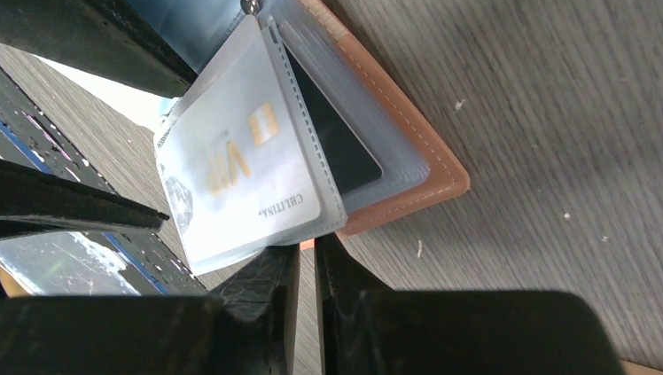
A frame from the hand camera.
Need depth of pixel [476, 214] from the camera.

Estimated at 124 millimeters.

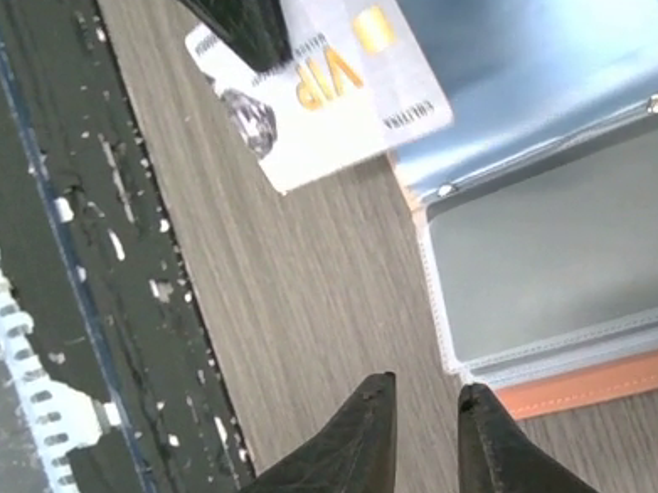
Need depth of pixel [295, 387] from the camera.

Estimated at 290 millimeters.

